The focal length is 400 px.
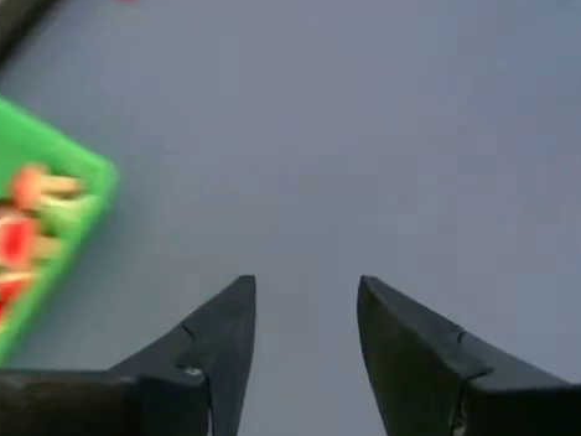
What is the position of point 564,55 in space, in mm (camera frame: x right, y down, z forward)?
(184, -110, 283)

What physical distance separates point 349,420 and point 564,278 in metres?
0.164

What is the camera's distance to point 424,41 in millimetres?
275

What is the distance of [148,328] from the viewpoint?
0.240m

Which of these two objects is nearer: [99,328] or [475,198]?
[99,328]

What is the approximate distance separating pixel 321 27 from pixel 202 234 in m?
0.158

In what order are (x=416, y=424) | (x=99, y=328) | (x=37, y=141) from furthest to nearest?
(x=99, y=328)
(x=37, y=141)
(x=416, y=424)

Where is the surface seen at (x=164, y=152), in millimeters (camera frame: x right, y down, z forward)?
(-81, -42, 252)

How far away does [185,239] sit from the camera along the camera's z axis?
0.248 metres

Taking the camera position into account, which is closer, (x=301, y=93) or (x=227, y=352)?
(x=227, y=352)

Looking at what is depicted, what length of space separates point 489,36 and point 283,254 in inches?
7.99

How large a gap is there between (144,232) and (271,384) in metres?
0.123

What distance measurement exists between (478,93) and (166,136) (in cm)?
20.7

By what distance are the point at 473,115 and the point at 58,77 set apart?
27.3 cm

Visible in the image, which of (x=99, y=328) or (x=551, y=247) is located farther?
(x=551, y=247)

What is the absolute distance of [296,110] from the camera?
0.862ft

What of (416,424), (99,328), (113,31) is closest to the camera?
(416,424)

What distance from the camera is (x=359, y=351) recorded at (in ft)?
0.821

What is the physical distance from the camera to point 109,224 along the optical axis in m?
0.244

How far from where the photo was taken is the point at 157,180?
9.85 inches

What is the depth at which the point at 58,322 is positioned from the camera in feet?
0.772

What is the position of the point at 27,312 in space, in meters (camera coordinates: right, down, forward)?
(-0.147, 0.053, 0.212)

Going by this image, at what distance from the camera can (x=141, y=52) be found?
258 millimetres
